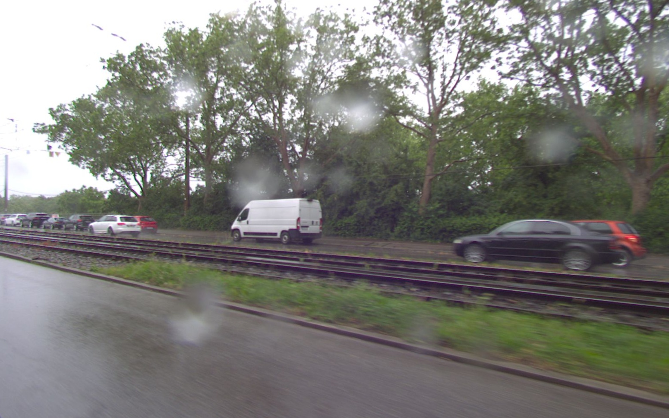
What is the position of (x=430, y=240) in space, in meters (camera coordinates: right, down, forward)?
(5.44, 1.72, 24.58)

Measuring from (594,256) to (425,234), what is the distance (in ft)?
44.2

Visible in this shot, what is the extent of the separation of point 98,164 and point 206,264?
110ft

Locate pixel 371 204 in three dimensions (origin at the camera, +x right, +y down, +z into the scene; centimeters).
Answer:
(237, -30, 2763)

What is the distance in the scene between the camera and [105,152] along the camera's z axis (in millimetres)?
42345

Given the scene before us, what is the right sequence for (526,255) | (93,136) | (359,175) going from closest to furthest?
1. (526,255)
2. (359,175)
3. (93,136)

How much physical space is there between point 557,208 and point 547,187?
9.83 ft

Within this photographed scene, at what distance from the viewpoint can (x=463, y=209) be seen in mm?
28076

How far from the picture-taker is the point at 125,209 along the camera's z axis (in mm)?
53060

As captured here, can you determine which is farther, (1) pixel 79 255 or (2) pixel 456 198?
(2) pixel 456 198

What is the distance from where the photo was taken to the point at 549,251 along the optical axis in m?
12.4

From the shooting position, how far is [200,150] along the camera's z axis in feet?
136

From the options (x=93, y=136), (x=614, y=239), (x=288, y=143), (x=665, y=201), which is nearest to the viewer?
(x=614, y=239)

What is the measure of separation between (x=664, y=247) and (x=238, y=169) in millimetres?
27563

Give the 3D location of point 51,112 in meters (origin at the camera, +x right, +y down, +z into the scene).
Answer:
(-28.61, -9.43, 42.59)

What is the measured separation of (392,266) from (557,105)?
16215mm

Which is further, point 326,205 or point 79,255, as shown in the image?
point 326,205

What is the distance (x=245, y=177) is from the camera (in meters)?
32.3

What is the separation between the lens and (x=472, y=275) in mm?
9244

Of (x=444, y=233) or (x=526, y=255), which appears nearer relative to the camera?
(x=526, y=255)

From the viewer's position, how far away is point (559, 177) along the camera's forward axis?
2246 cm

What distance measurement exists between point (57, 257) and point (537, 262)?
48.2 ft

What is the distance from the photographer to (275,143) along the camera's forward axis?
33.4 m
